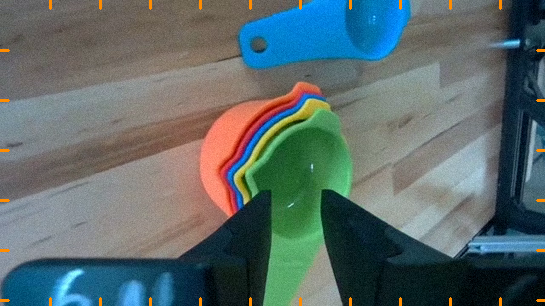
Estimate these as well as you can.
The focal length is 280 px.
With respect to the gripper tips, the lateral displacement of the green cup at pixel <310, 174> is 12 millimetres right.
